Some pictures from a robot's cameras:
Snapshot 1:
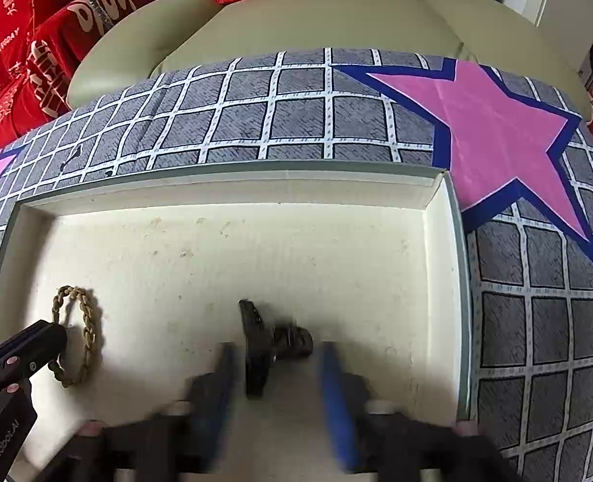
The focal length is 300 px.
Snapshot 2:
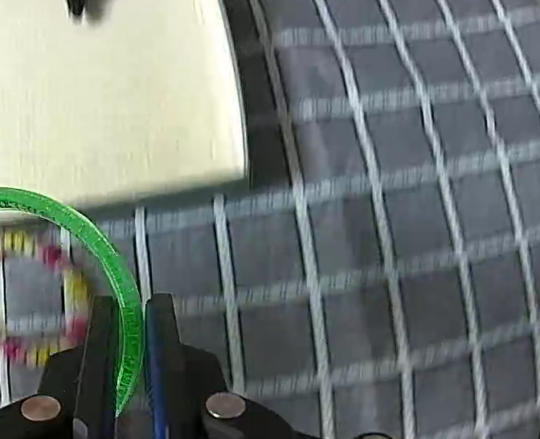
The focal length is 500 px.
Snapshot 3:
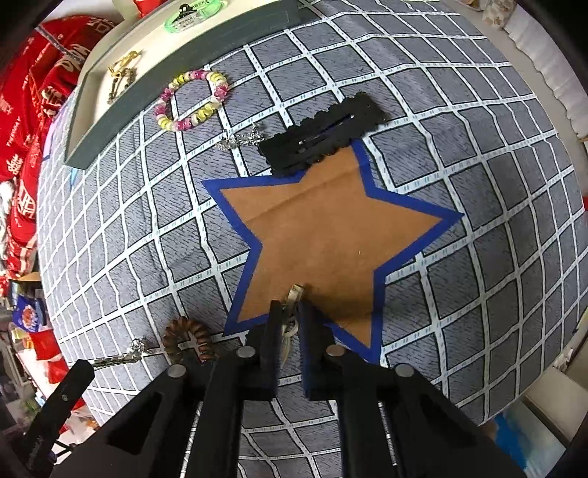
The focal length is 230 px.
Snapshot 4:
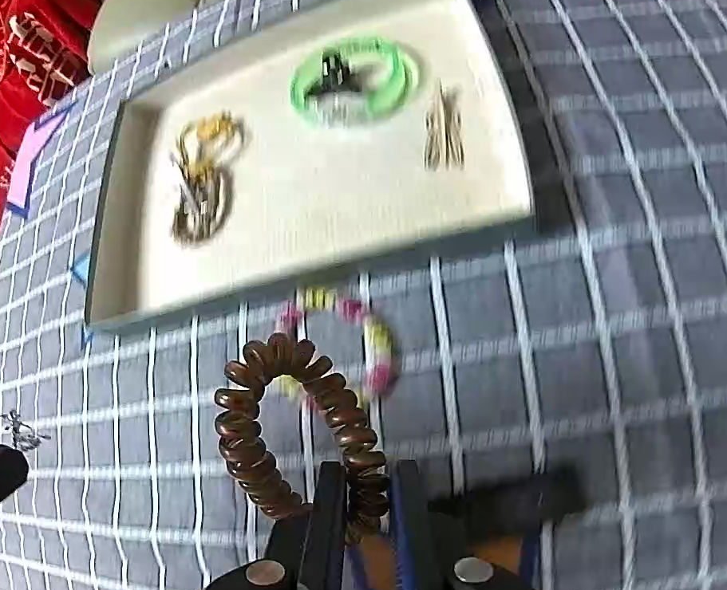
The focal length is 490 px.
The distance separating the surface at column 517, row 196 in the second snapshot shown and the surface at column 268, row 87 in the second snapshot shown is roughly 14.7 cm.
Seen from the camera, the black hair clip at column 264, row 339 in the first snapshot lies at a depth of 12.3 cm.
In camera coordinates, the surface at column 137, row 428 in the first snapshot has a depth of 5.9 cm.
